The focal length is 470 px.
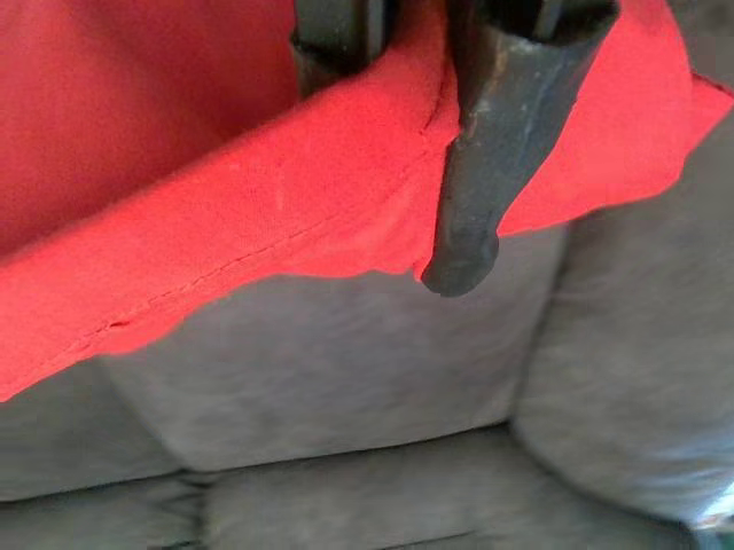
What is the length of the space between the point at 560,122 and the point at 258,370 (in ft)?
1.670

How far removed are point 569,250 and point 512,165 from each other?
47.1 centimetres

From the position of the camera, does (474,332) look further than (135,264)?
Yes

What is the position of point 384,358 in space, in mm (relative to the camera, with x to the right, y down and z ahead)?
(16, 92, 514)

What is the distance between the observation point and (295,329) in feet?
1.701

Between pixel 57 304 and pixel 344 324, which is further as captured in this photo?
pixel 344 324

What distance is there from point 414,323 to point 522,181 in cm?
44.8

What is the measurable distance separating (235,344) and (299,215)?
1.603 feet

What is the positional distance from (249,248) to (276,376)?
0.489m

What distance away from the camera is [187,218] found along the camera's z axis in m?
0.059

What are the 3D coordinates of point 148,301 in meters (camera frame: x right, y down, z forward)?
(-0.031, 0.004, 0.064)

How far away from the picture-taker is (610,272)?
0.467m

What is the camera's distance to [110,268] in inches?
2.44

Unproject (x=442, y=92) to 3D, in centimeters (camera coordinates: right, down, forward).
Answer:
(0.9, -2.2, 5.7)

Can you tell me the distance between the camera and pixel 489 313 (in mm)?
501

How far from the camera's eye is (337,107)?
0.055 meters

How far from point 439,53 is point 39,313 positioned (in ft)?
0.210

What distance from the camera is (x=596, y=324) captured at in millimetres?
460

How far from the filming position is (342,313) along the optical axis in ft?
1.700

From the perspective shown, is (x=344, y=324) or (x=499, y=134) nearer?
(x=499, y=134)

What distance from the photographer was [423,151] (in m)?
0.060
